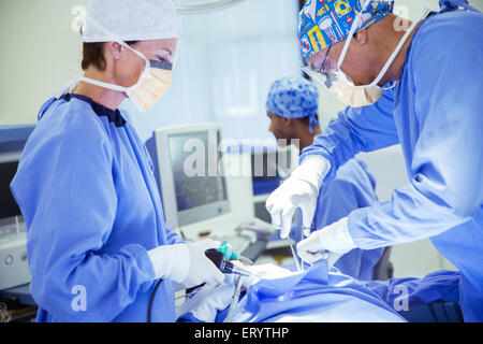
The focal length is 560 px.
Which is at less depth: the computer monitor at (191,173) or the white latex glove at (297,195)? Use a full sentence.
For the computer monitor at (191,173) versus the white latex glove at (297,195), closer to the camera is the white latex glove.
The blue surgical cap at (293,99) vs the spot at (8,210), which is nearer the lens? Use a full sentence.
Of the spot at (8,210) and the blue surgical cap at (293,99), the one nearer the lens is the spot at (8,210).
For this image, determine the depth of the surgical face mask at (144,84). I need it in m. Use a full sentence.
The camera is separated from the surgical face mask at (144,84) by 1.14 m.
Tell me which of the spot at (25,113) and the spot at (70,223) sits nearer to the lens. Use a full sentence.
Out of the spot at (25,113) and the spot at (70,223), closest to the camera is the spot at (70,223).
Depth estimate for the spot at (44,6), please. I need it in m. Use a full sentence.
The spot at (44,6) is at a depth of 1.18 m.
